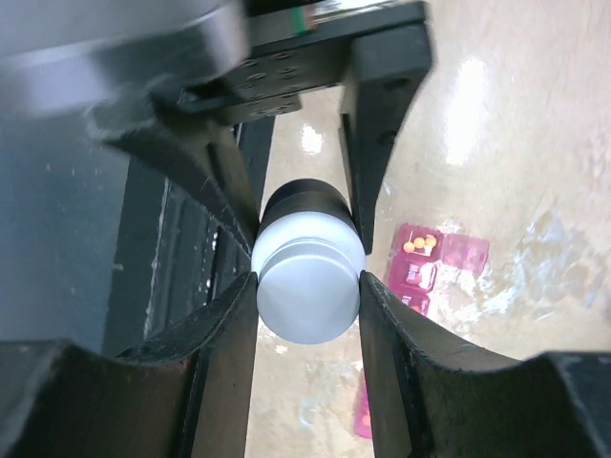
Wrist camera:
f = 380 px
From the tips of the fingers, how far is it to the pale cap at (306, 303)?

14 mm

